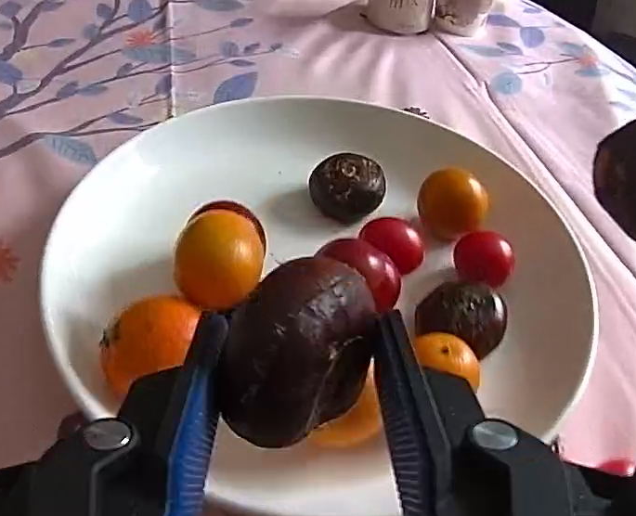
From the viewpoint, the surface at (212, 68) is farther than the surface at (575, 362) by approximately 21.4 centimeters.
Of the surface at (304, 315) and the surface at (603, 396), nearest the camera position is the surface at (304, 315).
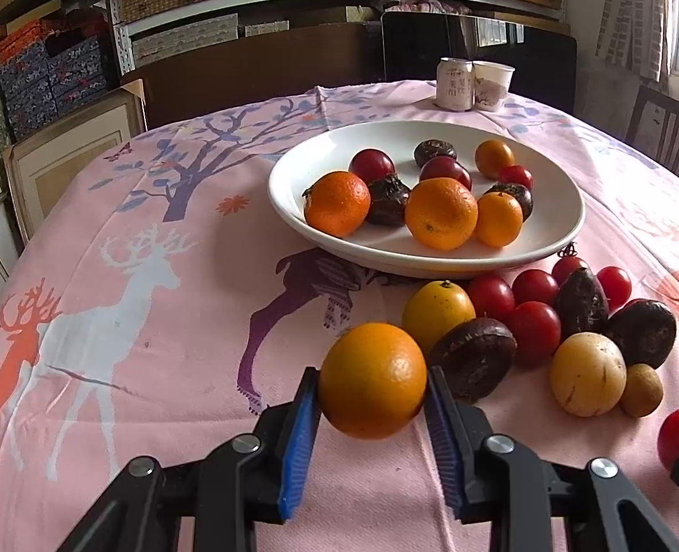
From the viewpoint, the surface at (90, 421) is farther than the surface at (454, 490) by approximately 8.5 centimeters.
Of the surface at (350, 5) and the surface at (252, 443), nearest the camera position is the surface at (252, 443).
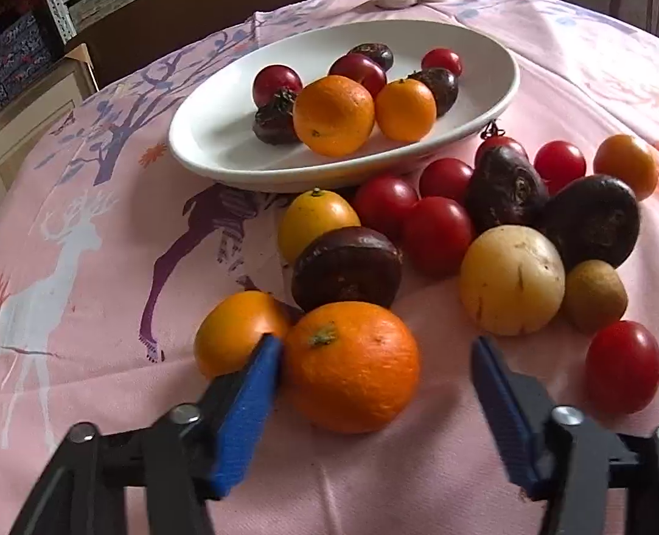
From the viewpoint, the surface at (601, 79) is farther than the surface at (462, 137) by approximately 6.8 centimeters.
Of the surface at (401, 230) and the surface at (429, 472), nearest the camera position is the surface at (429, 472).
